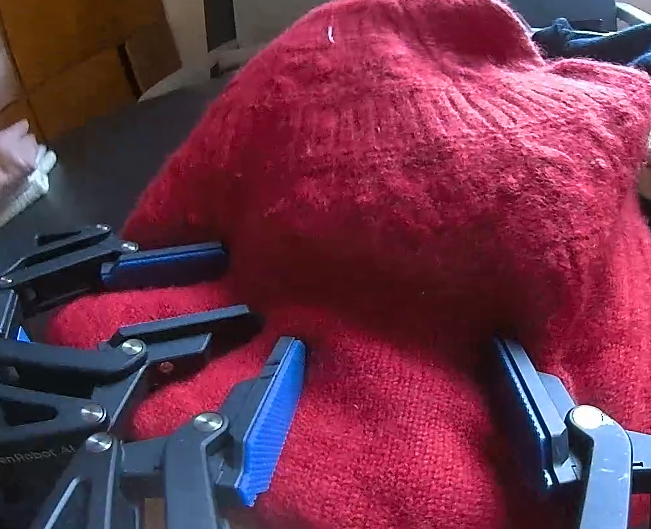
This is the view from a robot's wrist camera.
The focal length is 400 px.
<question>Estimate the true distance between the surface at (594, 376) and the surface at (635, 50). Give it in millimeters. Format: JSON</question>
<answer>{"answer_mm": 305}</answer>
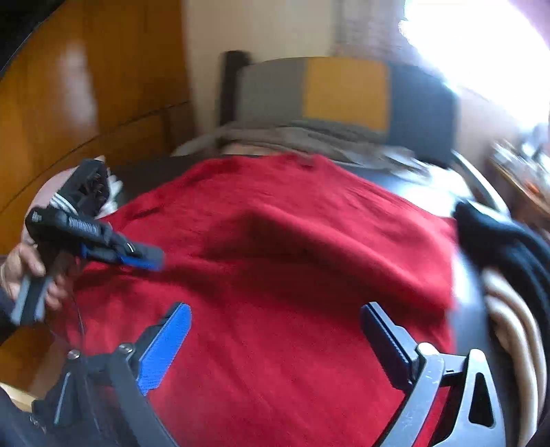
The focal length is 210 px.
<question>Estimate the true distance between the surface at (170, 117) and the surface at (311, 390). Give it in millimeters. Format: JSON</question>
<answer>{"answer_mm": 1500}</answer>
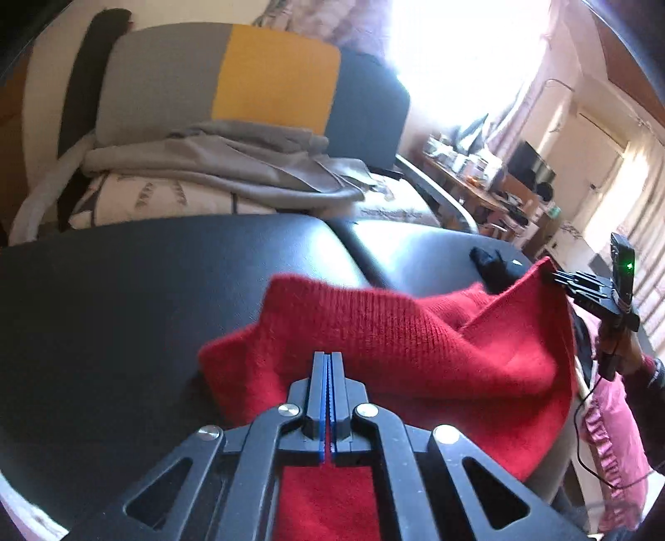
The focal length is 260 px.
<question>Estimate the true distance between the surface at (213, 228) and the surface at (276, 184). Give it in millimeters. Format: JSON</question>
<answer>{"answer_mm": 331}</answer>
